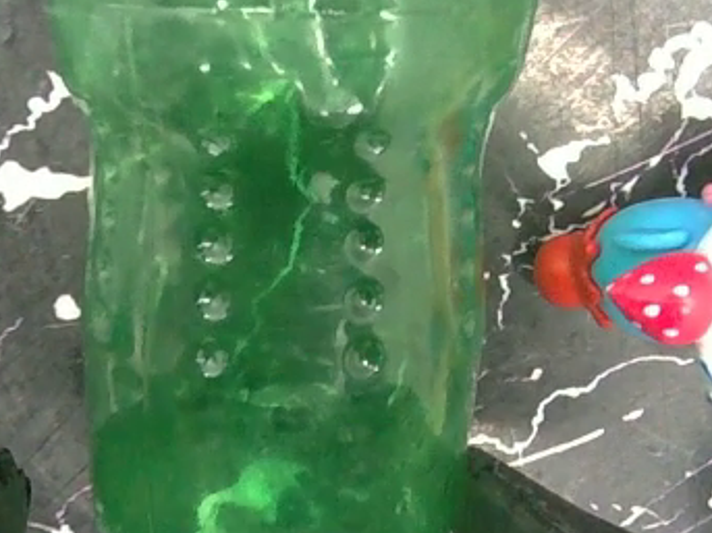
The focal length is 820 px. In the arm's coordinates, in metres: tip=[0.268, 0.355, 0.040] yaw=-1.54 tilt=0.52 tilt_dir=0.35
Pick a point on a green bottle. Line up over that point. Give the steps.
Green bottle: pixel (291, 30)
Going straight down, the gripper lands at: (235, 468)
Error right in the picture ≈ 0.012 m
Error up in the picture ≈ 0.074 m
Picture right, in the arm's axes = (cos(yaw), sin(yaw)) = (cos(-1.54), sin(-1.54)) = (0.031, -1.000)
Picture up, in the arm's axes = (-sin(yaw), cos(yaw)) = (1.000, 0.031)
Move = error right × picture right + error up × picture up = 0.012 × (0.031, -1.000) + 0.074 × (1.000, 0.031) = (0.074, -0.010) m
Target = tip + move = (0.268, 0.355) + (0.074, -0.010) = (0.342, 0.345) m
Distance to move = √(0.074² + (-0.010)²) = 0.075 m
Lined up already (within 0.02 m)? 0.075 ≥ 0.02, so no
